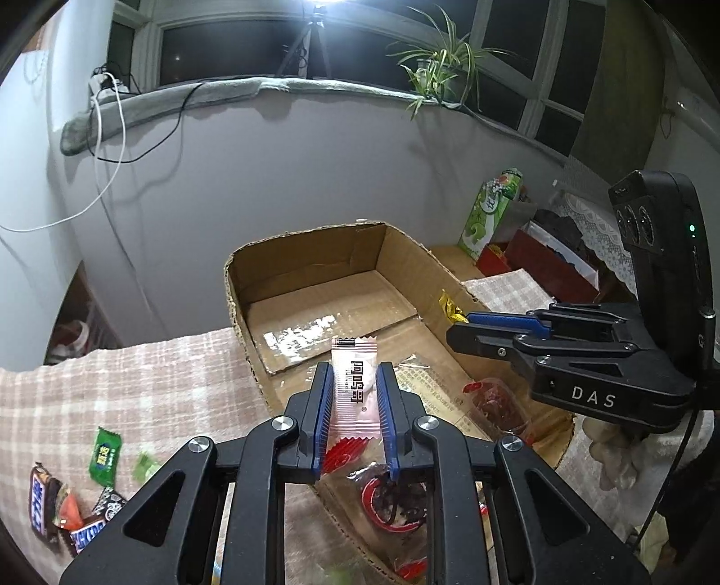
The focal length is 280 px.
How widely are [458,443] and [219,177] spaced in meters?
0.563

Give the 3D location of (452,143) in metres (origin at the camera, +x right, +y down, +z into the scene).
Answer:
(0.244, -0.395, 0.594)

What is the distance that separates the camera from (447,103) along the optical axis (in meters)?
0.503

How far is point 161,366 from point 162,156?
42.3cm

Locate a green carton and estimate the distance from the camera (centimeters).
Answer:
[490, 210], 72.9 centimeters

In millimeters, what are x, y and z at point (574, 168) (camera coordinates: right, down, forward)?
(863, -516, 743)

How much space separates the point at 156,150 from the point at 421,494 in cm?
59.7

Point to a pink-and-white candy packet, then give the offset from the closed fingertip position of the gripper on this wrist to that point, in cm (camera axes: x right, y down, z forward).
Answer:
(356, 395), offset (0.0, 0.8, -1.3)

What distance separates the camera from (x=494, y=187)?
675 millimetres

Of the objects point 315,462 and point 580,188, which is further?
point 580,188

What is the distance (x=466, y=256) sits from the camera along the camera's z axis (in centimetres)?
84.1

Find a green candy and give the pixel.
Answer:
(104, 455)

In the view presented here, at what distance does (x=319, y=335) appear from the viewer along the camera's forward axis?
0.231 meters

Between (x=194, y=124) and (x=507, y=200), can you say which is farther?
(x=507, y=200)

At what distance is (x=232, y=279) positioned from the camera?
199mm

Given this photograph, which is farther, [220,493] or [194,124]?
[194,124]

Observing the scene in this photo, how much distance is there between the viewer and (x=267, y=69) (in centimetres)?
70.0

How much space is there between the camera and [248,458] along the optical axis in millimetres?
61

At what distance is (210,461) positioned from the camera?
0.060 m

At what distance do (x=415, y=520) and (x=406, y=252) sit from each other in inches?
8.82

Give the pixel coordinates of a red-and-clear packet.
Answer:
[494, 401]

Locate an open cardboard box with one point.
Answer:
(235,288)
